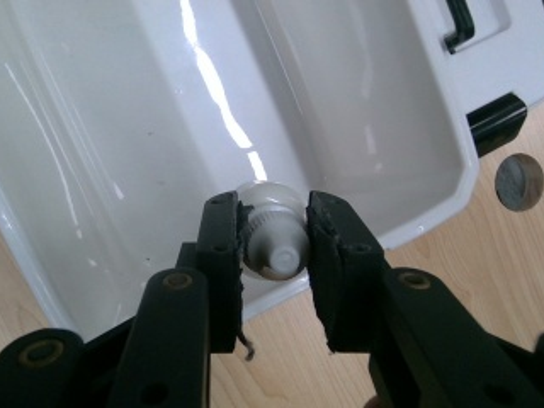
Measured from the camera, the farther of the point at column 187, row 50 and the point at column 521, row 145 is the point at column 521, row 145.
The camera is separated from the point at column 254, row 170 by 26.3 cm.
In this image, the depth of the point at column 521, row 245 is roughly 32.7 cm.
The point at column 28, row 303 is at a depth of 22.8 cm.
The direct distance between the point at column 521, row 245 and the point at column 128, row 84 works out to 33.8 cm.
